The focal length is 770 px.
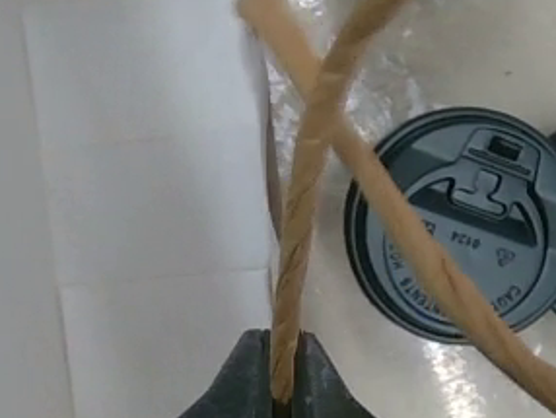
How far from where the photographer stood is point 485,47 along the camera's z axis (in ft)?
1.236

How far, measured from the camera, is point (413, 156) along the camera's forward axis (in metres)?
0.275

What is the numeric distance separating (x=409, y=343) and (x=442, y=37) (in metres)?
0.152

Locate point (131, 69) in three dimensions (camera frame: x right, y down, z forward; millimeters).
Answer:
(-73, -69, 388)

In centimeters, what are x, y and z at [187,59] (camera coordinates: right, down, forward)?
(-4.5, -7.4, 38.7)

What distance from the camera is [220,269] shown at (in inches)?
15.14

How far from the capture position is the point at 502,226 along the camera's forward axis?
280 mm

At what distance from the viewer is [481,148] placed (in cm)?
27.3

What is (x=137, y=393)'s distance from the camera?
0.391 meters

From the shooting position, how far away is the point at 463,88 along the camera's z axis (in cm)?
37.8

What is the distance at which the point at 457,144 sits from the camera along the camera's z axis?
0.898 feet

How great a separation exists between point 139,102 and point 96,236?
71mm

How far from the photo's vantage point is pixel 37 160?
395 millimetres

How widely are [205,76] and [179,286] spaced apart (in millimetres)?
106

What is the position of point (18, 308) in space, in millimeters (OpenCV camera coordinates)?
(-136, 52, 399)

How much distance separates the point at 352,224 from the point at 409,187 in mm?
25
